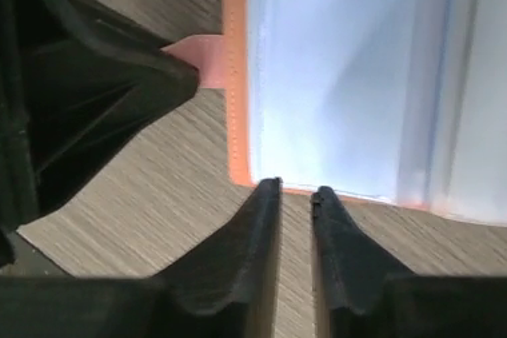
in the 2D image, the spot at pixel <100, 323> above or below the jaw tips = below
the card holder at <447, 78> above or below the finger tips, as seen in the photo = above
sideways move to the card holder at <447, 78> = right 5 cm
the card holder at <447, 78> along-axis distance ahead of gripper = 5 cm
